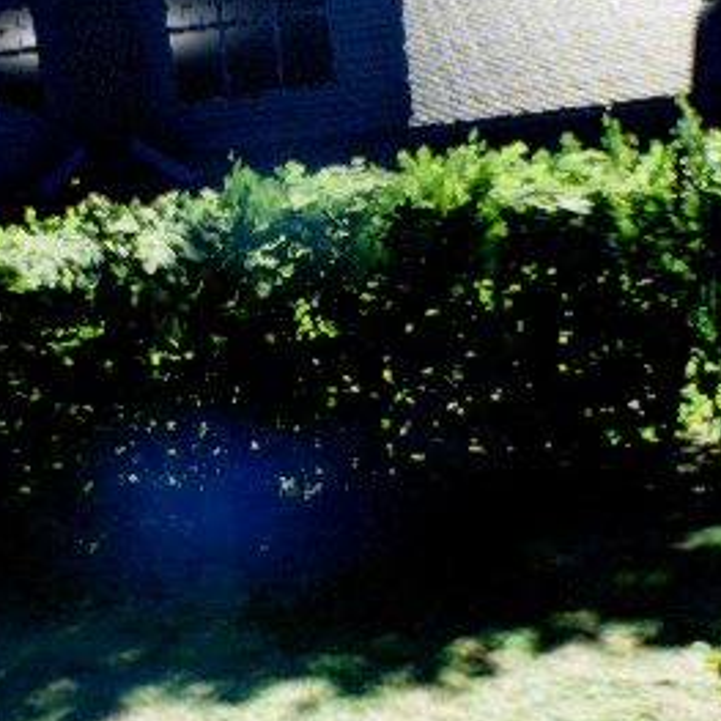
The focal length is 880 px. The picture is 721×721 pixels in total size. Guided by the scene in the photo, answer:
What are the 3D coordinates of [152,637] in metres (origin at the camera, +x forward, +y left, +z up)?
(4.47, 1.10, -1.43)

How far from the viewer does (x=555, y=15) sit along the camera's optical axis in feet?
56.1

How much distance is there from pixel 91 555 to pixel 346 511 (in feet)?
5.51

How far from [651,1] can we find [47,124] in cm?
1149

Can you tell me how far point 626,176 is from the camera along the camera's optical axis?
592cm

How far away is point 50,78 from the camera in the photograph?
14.4m

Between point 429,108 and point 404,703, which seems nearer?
point 404,703

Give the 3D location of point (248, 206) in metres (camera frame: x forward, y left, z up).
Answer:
(5.28, 0.71, 0.94)

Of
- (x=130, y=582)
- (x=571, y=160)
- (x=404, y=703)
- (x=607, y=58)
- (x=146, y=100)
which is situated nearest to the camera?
(x=404, y=703)

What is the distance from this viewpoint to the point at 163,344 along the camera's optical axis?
506 centimetres

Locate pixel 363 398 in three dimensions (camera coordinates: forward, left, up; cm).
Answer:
(539, 2, -22)

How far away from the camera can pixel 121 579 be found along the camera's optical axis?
5165 millimetres

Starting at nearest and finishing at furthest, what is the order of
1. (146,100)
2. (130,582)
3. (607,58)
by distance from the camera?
(130,582) → (146,100) → (607,58)

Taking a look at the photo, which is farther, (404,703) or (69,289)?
(69,289)

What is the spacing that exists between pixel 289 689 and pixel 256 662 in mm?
319

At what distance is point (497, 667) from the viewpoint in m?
3.98

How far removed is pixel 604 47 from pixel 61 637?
48.7 ft

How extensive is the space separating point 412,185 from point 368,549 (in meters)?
2.24

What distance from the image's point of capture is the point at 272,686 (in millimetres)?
3912

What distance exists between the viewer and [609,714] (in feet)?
11.8

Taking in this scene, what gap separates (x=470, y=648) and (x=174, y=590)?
1.82 metres

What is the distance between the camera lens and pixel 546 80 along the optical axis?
1554cm

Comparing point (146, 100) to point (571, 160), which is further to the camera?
point (146, 100)
